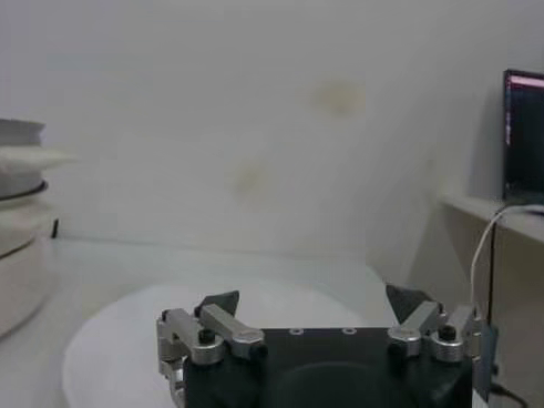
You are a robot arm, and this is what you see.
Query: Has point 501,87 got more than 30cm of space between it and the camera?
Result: yes
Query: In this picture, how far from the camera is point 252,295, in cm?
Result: 51.8cm from the camera.
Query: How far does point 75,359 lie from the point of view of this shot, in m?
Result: Depth: 0.335m.
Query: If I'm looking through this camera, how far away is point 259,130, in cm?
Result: That's 69.8cm.
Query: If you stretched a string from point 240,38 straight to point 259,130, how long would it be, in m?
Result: Estimated: 0.165m.
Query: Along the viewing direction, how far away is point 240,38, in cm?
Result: 66.7cm, roughly.
